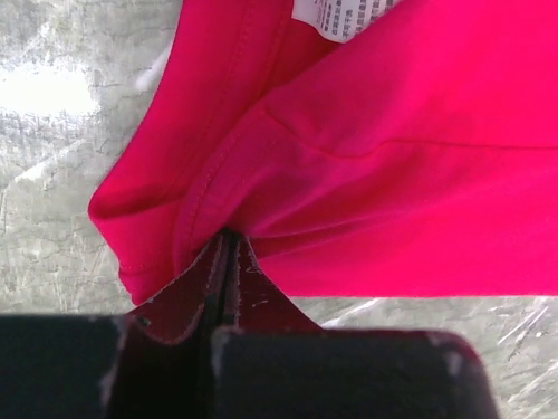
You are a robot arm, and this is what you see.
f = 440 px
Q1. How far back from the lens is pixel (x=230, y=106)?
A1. 124 mm

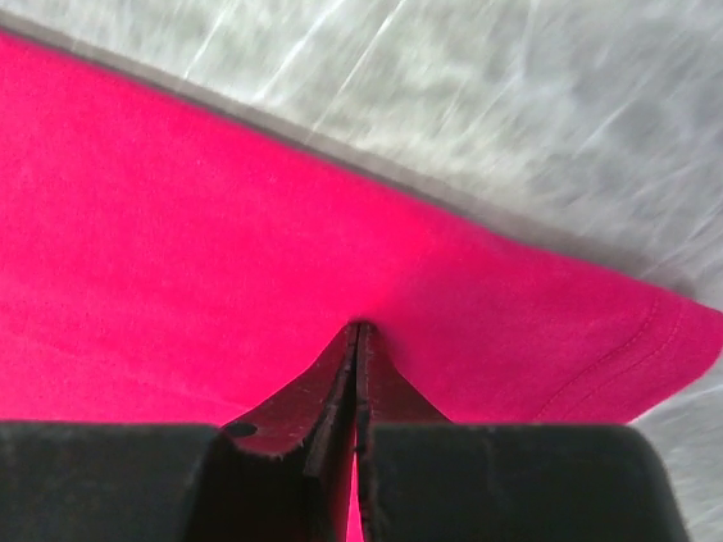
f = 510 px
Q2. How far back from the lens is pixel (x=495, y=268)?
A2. 133 mm

